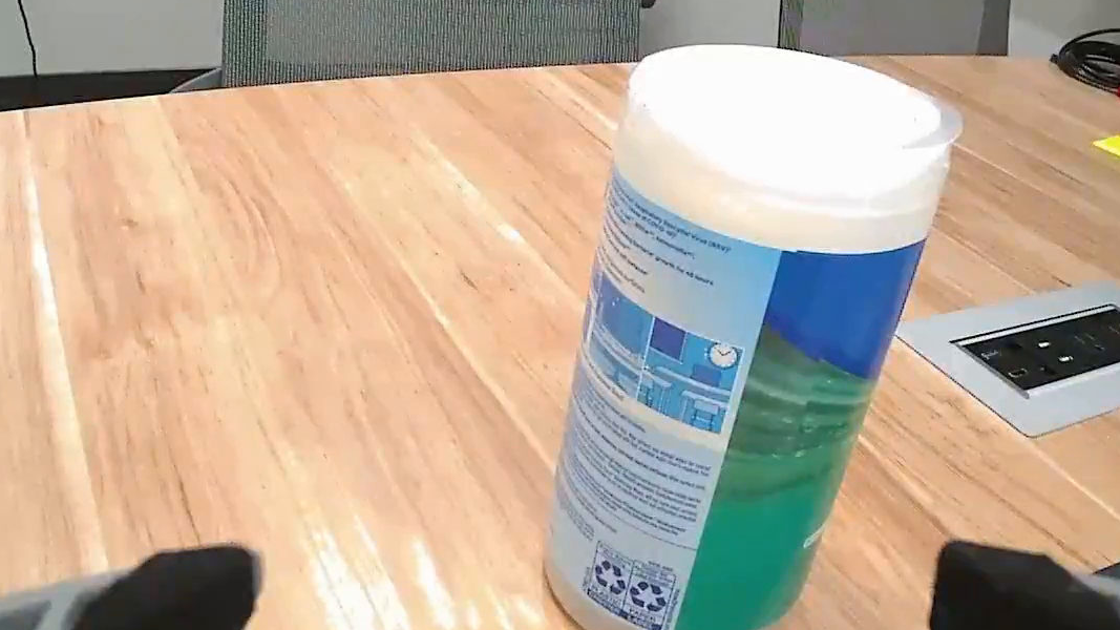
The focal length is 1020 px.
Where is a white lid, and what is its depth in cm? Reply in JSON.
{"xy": [794, 148], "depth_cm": 28.5}
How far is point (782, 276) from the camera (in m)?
0.296
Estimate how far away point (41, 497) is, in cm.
40.3
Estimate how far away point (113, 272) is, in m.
0.556
